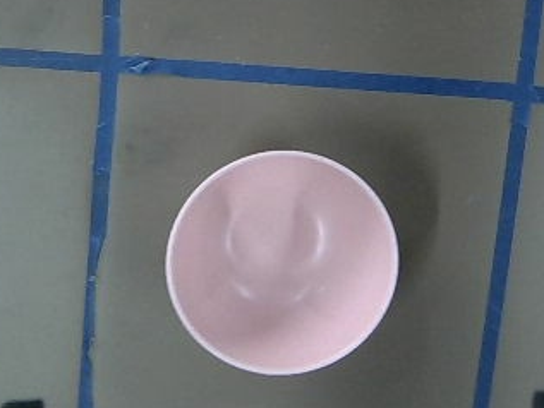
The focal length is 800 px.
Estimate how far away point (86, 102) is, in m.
0.45
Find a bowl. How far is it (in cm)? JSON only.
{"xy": [280, 266], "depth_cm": 46.4}
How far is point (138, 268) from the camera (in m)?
0.47
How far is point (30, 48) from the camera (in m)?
0.45
